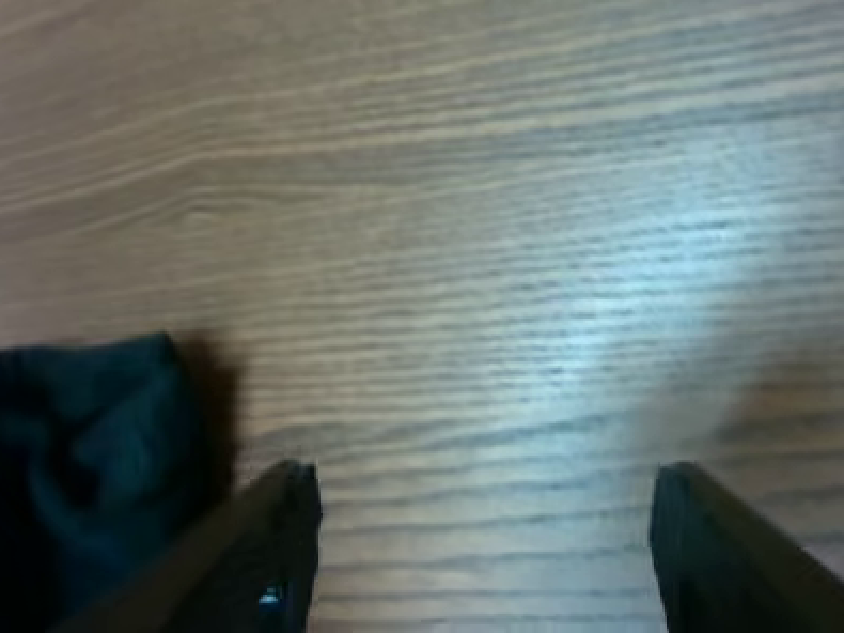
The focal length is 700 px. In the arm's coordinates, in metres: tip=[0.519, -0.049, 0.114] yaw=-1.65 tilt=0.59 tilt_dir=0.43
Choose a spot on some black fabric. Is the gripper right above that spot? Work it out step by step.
Black fabric: pixel (7, 471)
Going straight down, the gripper lands at: (610, 393)
Gap right in the picture: about -0.205 m
Gap up in the picture: about -0.032 m
Picture right, in the arm's axes = (cos(yaw), sin(yaw)) = (cos(-1.65), sin(-1.65)) = (-0.079, -0.997)
Picture up, in the arm's axes = (-sin(yaw), cos(yaw)) = (0.997, -0.079)
Move = gap right * picture right + gap up * picture up = -0.205 * (-0.079, -0.997) + (-0.032) * (0.997, -0.079) = (-0.016, 0.207) m
Goal = tip + move = (0.519, -0.049) + (-0.016, 0.207) = (0.503, 0.158) m
Distance to move = sqrt((-0.016)^2 + 0.207^2) = 0.208 m
Lined up (within 0.02 m)? 0.208 >= 0.02, so no
